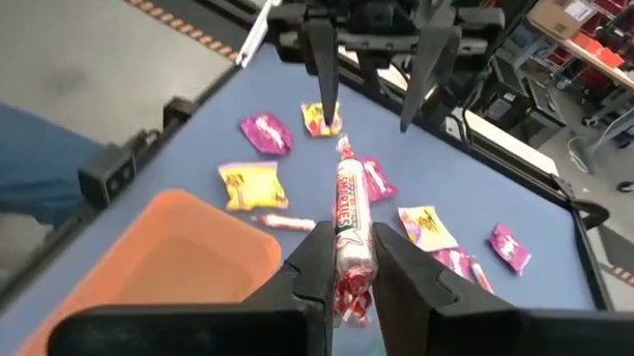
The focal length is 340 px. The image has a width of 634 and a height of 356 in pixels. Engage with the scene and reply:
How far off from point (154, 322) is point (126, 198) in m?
0.374

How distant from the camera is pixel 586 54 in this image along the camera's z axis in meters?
2.400

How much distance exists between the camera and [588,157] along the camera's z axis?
10.198ft

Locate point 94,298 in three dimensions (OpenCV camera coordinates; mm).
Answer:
(-178, 97, 271)

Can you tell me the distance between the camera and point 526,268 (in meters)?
0.547

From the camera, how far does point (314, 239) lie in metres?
0.090

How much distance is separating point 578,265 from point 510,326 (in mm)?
746

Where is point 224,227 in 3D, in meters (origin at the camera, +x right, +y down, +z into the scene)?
(-0.091, 0.048, 0.332)

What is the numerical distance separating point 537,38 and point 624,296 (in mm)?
2011

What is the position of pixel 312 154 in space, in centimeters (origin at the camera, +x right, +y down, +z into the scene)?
(-0.7, -3.5, 51.2)

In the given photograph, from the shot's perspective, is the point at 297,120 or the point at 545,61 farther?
the point at 545,61

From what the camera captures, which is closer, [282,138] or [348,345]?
[348,345]

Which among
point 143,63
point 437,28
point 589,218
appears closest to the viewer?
point 437,28

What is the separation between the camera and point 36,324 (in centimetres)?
27.4

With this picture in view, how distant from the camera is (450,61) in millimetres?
256

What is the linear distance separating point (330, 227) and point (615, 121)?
4.152 m

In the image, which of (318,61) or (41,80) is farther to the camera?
(41,80)

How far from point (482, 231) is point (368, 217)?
1.730 feet

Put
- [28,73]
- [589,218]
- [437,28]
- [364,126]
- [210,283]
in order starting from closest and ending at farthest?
[437,28], [210,283], [364,126], [589,218], [28,73]

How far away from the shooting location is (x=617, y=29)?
2706mm

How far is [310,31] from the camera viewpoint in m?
0.262

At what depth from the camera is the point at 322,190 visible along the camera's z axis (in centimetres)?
47.6

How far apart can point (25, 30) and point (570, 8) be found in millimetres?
3114
